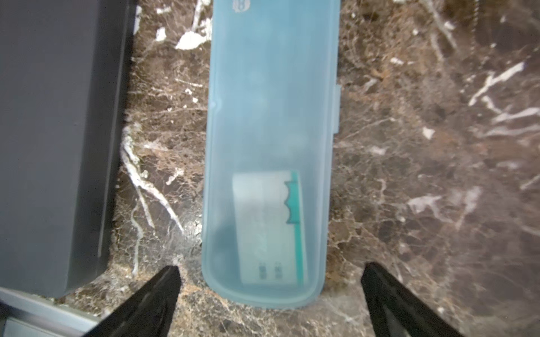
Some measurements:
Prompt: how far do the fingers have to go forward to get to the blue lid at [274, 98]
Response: About 5.1 centimetres

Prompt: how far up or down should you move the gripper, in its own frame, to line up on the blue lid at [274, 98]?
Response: Up 7.3 centimetres

